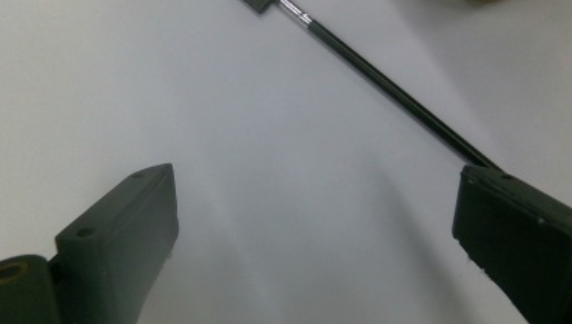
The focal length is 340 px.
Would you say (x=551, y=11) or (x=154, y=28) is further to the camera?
(x=154, y=28)

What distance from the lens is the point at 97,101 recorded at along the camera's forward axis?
182 mm

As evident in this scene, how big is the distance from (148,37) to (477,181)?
17.3 centimetres

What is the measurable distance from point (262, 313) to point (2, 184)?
0.162 metres

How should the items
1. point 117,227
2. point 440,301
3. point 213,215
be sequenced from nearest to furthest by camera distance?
point 117,227 < point 440,301 < point 213,215

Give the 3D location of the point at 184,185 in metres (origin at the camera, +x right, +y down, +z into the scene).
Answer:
(-0.051, 0.012, 0.168)

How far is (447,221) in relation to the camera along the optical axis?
14.7 cm

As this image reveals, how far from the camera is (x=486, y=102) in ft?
0.493

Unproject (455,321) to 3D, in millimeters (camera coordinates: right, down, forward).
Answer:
(72, 68, 142)

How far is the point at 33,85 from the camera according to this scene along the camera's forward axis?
0.190 metres

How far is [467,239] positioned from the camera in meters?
0.091

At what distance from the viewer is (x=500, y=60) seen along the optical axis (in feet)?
0.496

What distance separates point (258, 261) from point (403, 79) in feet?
0.360

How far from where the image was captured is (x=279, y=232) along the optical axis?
0.519ft

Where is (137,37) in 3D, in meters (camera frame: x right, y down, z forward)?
(-0.082, -0.069, 0.183)

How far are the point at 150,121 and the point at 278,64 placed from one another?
7.4 centimetres

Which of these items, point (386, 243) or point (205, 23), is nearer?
point (386, 243)

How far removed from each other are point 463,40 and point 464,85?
0.071 feet

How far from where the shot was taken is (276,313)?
15.4 cm

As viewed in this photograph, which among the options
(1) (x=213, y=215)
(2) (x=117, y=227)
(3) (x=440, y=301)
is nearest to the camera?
(2) (x=117, y=227)

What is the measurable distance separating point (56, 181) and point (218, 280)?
10.6 cm

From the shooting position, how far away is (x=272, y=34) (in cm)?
17.0
